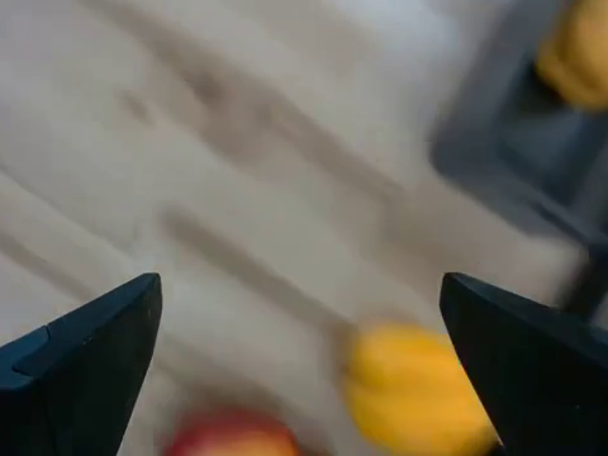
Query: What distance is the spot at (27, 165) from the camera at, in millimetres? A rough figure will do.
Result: 254
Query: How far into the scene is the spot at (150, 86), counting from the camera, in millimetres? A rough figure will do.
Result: 268
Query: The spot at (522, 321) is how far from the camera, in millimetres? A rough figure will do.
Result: 81
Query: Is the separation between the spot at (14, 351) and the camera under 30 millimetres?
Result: no
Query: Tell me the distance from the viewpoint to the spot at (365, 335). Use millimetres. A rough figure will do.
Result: 290
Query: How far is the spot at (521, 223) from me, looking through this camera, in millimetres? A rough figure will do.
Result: 320
